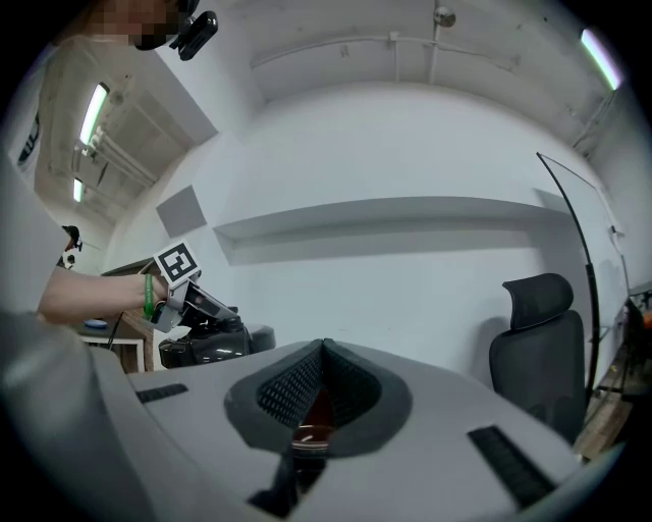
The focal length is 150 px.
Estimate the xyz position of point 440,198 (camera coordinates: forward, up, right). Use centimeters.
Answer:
(44.7, 23.0, 41.2)

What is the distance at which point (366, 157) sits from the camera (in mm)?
550

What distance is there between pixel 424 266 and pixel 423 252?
60 mm

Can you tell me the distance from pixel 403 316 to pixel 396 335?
0.07m

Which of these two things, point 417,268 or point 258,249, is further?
point 258,249

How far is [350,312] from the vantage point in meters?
0.55

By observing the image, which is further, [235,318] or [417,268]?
[417,268]

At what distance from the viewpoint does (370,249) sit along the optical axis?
0.61 metres

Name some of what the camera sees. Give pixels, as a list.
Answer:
- lid (209, 345)

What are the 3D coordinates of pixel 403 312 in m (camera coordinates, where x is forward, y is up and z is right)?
(0.509, -0.180, 0.288)

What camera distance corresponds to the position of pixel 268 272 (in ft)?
2.21

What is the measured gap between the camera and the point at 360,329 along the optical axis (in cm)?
52.5

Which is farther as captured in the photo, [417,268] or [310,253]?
[310,253]

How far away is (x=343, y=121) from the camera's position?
2.216 ft

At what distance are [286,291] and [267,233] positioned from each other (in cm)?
30.3

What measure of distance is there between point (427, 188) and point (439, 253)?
0.26 m

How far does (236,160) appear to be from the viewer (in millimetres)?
768

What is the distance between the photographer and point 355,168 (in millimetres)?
542
